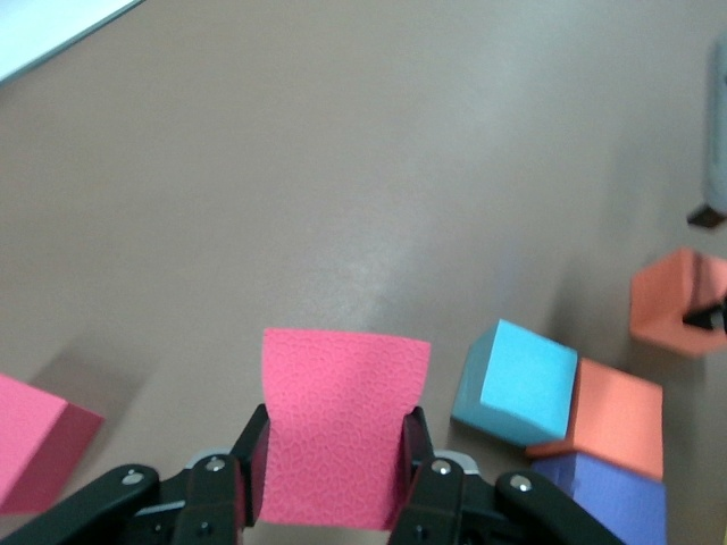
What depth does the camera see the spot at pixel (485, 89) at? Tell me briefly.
Estimated at 49.4 cm.
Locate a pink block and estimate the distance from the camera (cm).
(339, 426), 14.3 cm
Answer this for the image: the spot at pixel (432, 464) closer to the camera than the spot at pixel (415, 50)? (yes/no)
Yes
